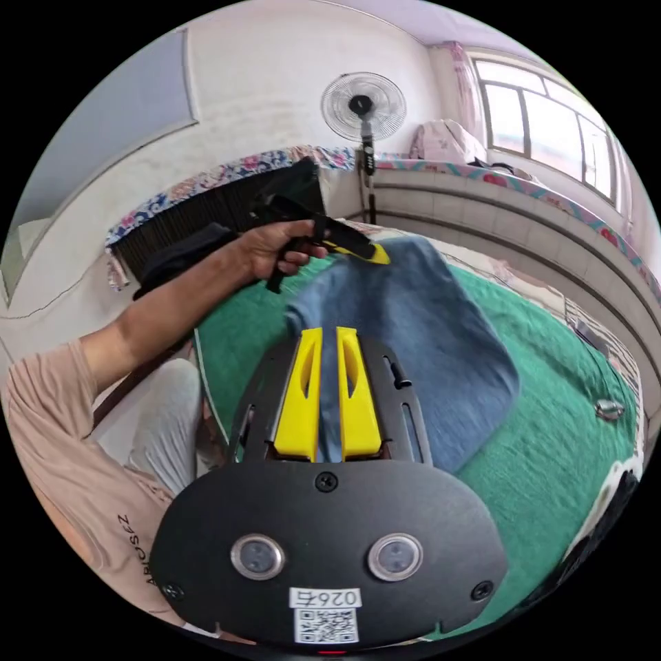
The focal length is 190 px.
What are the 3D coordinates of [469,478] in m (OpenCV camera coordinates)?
(0.197, 0.208, 0.189)

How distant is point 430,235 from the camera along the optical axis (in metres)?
1.23

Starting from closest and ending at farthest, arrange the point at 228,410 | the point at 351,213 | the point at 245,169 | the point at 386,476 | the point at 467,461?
1. the point at 386,476
2. the point at 467,461
3. the point at 228,410
4. the point at 245,169
5. the point at 351,213

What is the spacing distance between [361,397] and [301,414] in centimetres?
2.5

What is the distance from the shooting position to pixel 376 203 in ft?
4.58

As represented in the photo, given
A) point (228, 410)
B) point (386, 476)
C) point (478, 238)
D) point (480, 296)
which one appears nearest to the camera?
point (386, 476)

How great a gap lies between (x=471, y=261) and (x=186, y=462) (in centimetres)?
105.3

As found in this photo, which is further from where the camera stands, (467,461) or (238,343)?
(238,343)

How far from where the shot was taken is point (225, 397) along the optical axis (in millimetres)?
358

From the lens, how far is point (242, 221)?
3.116 ft

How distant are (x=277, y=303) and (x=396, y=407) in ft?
1.77

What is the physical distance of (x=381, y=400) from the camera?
0.07 meters

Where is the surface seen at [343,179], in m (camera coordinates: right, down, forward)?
(0.086, -1.221, 1.246)

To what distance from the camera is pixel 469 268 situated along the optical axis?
53.7 centimetres

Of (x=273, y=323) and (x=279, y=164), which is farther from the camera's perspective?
(x=279, y=164)

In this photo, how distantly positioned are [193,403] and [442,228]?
161.5 centimetres

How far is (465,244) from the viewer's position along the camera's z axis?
1.07 meters

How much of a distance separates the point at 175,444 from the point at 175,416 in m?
0.06

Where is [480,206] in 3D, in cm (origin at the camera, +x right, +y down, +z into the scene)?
(91.3, -78.6, 83.2)

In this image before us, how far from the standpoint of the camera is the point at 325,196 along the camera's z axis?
1.20 m

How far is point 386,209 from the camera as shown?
1376mm

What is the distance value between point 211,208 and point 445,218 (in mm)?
1472

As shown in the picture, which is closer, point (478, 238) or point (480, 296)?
point (480, 296)
